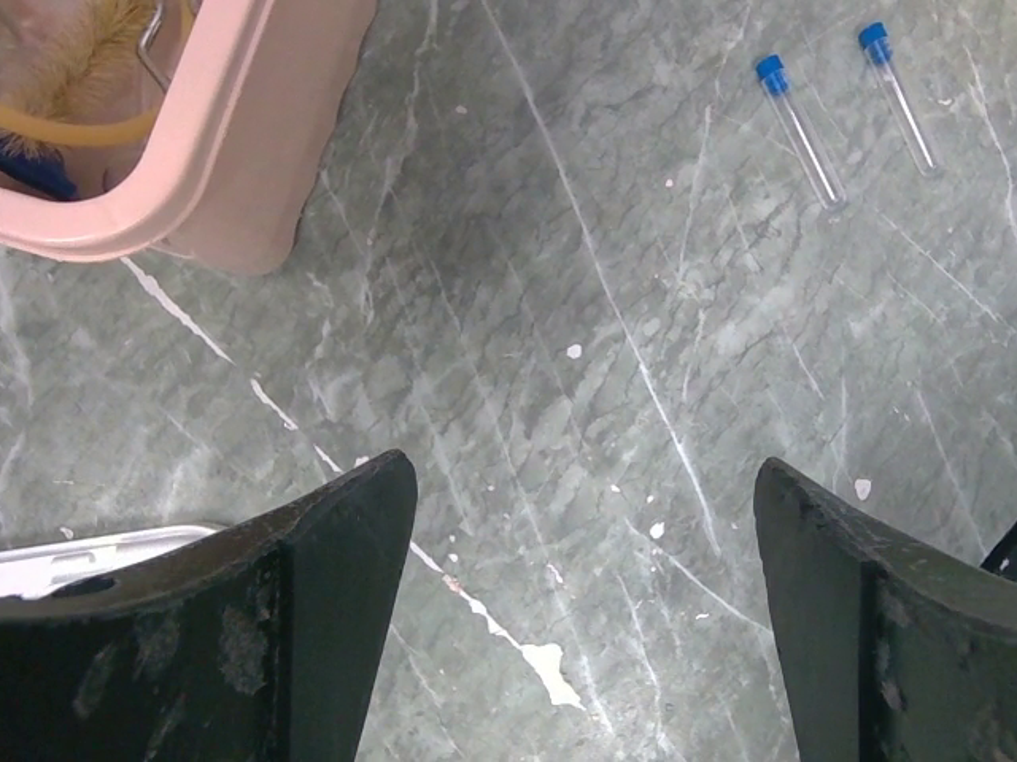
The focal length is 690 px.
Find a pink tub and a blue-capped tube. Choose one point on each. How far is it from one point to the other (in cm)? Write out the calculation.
Pink tub: at (274, 72), depth ≈ 22.4 cm
Blue-capped tube: at (808, 146), depth ≈ 35.3 cm
Offset in the image plane ≈ 21.4 cm
Depth offset = 35.3 - 22.4 = 12.9 cm
Distance = √(offset in the image plane² + depth offset²) = √(21.4² + 12.9²) = 25.0 cm
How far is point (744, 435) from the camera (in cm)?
33.9
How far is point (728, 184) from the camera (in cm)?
34.8
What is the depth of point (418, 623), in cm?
31.4
